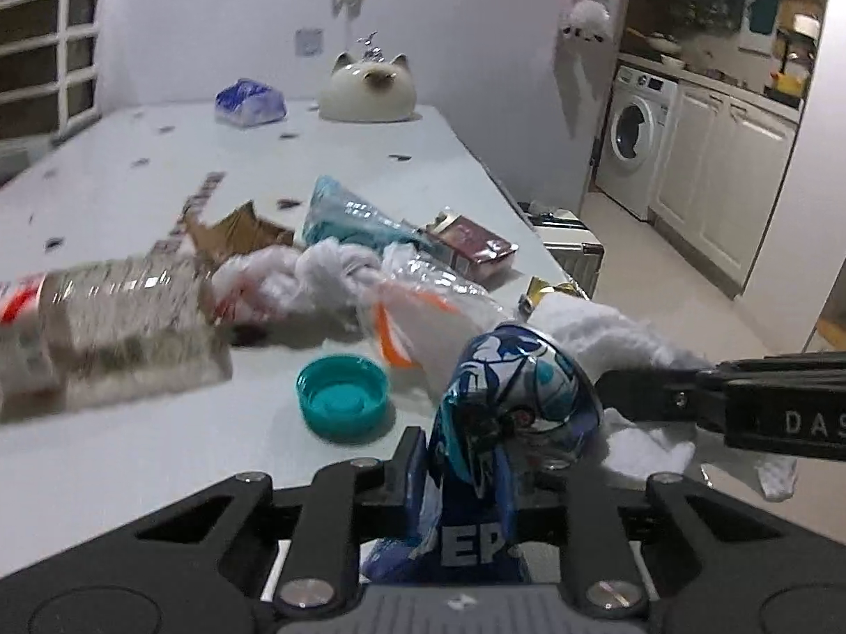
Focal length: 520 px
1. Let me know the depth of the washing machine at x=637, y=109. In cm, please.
about 272.3 centimetres
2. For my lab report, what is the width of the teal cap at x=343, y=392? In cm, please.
about 4.9 centimetres
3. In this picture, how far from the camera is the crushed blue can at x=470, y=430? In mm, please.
about 129 millimetres
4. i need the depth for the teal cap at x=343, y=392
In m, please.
about 0.287 metres
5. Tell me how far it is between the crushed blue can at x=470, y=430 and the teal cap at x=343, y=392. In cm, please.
about 17.2 centimetres
